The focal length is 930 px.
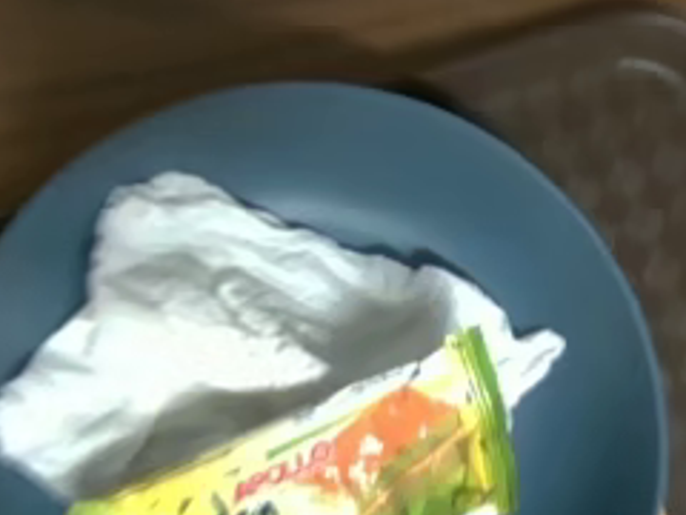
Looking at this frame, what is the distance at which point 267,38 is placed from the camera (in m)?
0.324

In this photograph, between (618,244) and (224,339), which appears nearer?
(224,339)

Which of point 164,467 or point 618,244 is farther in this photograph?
point 618,244

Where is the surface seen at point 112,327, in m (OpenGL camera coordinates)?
(-0.064, -0.020, -0.259)

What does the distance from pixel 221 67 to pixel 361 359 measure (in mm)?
113

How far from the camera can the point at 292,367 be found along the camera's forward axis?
0.271m

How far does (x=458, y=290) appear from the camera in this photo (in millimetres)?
293

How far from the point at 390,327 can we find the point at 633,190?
0.103m

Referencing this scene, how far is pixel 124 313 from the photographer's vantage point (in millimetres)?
260

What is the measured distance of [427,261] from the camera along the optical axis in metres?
0.300

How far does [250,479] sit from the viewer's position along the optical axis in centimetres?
26.8

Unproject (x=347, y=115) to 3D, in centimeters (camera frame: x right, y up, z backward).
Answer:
(0.1, 4.0, -27.2)

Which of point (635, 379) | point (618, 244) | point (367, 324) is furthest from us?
point (618, 244)

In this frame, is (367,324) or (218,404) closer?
(218,404)

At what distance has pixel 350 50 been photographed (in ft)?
1.068

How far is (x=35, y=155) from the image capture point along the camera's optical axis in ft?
1.013

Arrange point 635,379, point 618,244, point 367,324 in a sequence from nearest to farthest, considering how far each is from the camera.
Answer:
point 635,379, point 367,324, point 618,244

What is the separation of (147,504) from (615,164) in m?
0.193

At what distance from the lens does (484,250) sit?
0.950 ft

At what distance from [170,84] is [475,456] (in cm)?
15.9

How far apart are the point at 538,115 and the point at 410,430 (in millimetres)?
125

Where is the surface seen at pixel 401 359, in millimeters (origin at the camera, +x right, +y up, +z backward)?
(17, -30, -269)

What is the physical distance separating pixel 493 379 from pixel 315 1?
14.9 cm
